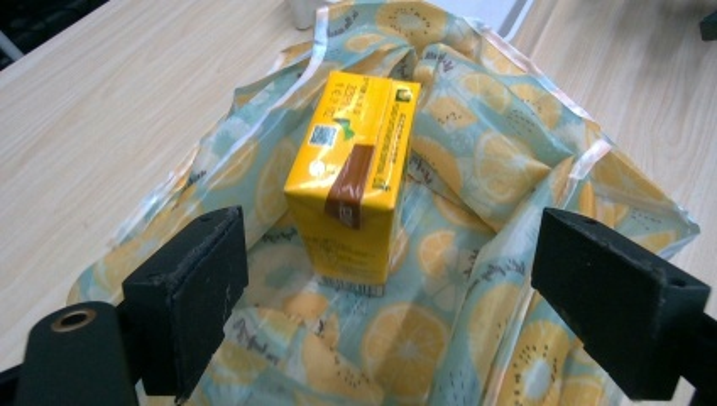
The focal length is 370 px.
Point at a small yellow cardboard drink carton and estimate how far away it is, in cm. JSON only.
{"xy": [344, 181], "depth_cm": 13.0}
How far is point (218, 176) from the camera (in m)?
0.164
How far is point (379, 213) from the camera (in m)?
0.129
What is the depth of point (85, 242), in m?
0.245
